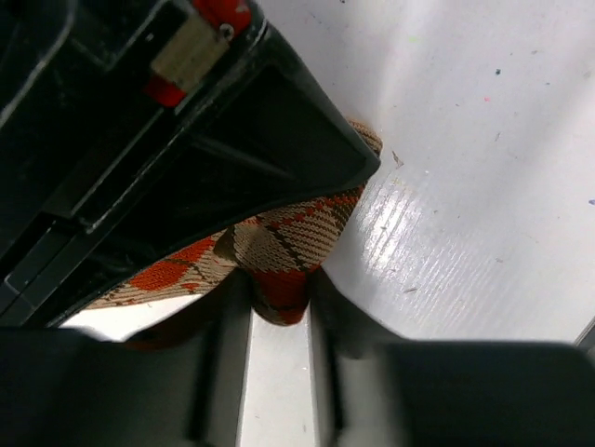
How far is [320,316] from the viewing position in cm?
9.2

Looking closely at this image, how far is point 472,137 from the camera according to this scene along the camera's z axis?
0.14 meters

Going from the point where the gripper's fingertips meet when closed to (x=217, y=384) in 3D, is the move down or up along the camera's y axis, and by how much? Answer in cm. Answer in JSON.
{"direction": "down", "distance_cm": 1.7}

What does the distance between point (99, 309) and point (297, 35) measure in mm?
158

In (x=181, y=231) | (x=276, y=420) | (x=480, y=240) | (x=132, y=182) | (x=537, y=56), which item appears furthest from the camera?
(x=276, y=420)

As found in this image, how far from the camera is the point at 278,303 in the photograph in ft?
0.43

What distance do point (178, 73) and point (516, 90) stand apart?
0.13 m

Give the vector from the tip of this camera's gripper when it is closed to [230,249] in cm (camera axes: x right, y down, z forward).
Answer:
(-1.8, -0.9, -1.5)

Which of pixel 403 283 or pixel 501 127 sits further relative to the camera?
pixel 403 283

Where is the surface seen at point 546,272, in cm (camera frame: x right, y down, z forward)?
(10.6, 2.0, 15.3)

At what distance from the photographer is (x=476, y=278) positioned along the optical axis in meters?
0.16

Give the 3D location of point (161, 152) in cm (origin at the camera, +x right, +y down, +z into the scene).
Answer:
(-2.3, -1.3, 6.3)

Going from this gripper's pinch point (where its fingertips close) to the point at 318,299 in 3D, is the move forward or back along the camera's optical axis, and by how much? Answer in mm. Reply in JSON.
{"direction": "back", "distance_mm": 46}

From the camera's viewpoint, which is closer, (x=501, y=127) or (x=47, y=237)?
(x=47, y=237)

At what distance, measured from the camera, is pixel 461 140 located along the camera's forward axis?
0.14m

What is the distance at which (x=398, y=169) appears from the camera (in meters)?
0.15

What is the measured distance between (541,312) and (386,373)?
159 millimetres

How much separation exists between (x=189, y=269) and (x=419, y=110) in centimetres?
11.6

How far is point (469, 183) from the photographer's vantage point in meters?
0.15

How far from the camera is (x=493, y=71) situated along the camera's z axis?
13.4 centimetres

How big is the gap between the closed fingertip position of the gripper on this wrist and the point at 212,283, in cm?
3.3

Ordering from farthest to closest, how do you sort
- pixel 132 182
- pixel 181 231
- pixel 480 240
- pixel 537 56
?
1. pixel 480 240
2. pixel 537 56
3. pixel 181 231
4. pixel 132 182

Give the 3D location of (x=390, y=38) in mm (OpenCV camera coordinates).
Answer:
(35, -70, 135)

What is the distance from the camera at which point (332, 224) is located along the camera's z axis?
0.411ft

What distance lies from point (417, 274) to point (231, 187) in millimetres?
99

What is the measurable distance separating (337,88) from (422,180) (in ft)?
0.17

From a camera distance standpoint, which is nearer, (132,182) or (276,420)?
(132,182)
